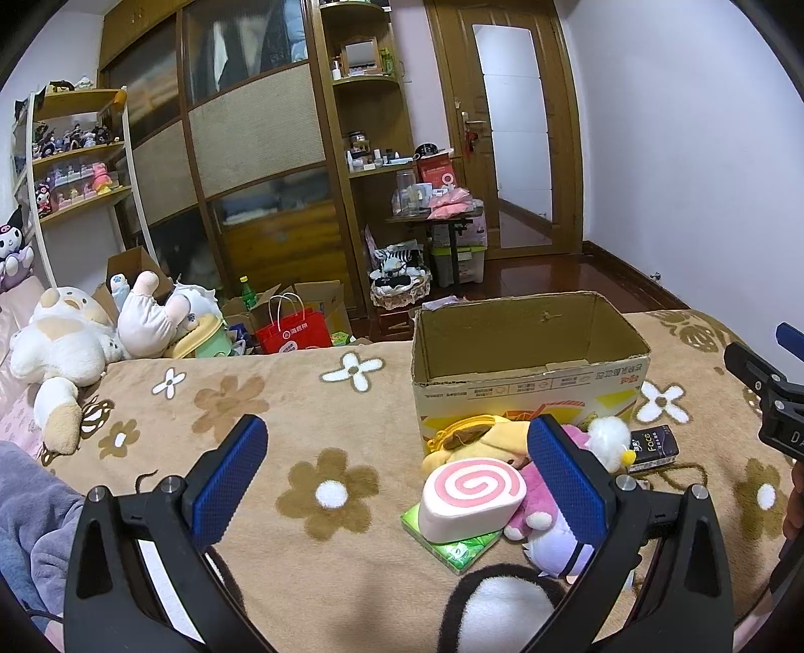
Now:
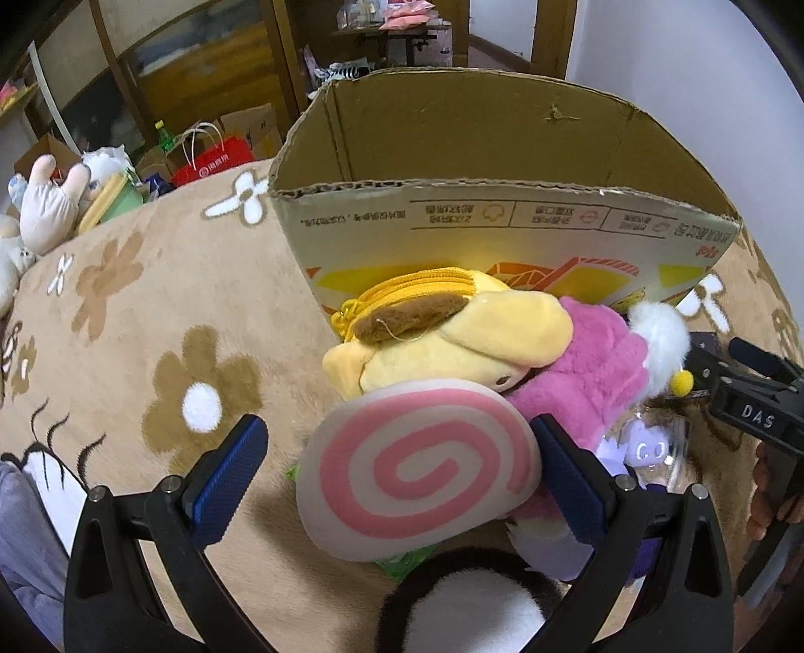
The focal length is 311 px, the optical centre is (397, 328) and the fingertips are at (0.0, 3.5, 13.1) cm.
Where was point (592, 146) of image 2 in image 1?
[573, 328]
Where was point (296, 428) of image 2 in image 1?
[400, 502]
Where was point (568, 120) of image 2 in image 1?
[555, 317]
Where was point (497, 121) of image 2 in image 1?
[512, 327]
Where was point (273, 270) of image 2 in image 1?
[380, 420]
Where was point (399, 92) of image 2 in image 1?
[456, 317]
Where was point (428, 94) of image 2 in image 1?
[472, 317]
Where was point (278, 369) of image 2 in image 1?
[388, 474]
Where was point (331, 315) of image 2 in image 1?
[427, 441]
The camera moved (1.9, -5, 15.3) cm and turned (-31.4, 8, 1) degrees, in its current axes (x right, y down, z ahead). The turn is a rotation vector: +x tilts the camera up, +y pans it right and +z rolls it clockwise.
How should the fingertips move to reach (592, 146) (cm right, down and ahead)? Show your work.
Match in image 1: (573, 328)
Lens distortion: too large to triangulate
Depth by eye ~ 18.7 cm
Right of the camera ~ 16.2 cm
Down from the camera ~ -15.1 cm
From the fingertips = (right, down, depth) - fingertips = (16.2, -15.1, 18.7) - (0.0, 3.5, 13.1) = (16.2, -18.6, 5.6) cm
Between the fingers? no
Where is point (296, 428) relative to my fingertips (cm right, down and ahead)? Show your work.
Match in image 1: (400, 502)
Lens distortion: too large to triangulate
Depth by eye ~ 16.3 cm
Right of the camera ~ -5.7 cm
Down from the camera ~ 5.7 cm
From the fingertips = (right, down, depth) - fingertips = (-5.7, 5.7, 16.3) - (0.0, 3.5, 13.1) = (-5.7, 2.2, 3.2) cm
Between the fingers? no
